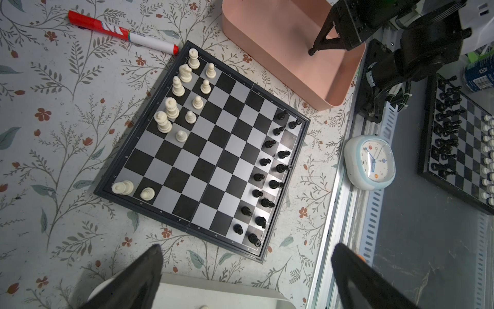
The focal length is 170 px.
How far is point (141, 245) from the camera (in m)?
0.244
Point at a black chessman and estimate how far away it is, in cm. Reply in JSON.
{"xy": [237, 229], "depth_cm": 25.0}
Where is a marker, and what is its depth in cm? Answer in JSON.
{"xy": [86, 22], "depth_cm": 24.9}
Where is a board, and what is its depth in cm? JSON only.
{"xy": [198, 173], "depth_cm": 25.8}
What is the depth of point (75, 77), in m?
0.247
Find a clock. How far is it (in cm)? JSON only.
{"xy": [369, 159], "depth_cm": 34.8}
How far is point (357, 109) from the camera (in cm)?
39.2
